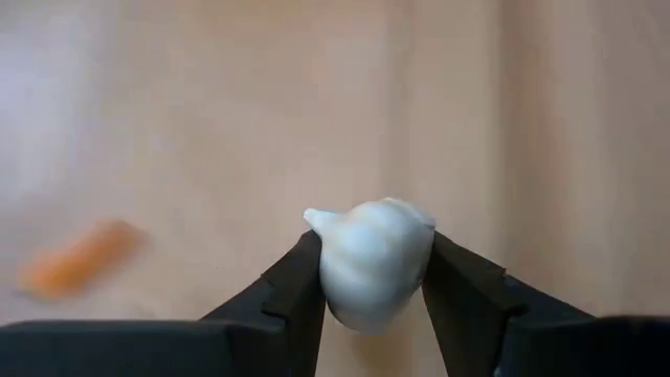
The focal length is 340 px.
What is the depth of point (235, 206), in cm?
16.6
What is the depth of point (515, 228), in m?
0.146
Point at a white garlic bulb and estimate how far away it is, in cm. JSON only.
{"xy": [375, 237], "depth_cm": 8.6}
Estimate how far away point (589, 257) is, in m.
0.140
